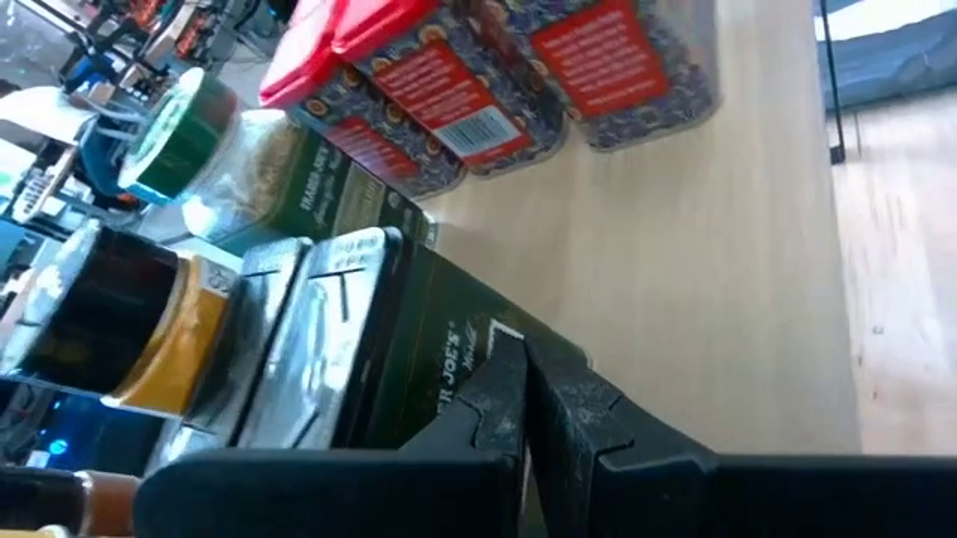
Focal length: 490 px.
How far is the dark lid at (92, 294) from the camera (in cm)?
12.0
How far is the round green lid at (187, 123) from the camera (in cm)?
14.6
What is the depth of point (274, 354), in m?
0.103
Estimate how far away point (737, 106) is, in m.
0.150
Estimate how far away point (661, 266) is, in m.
0.143
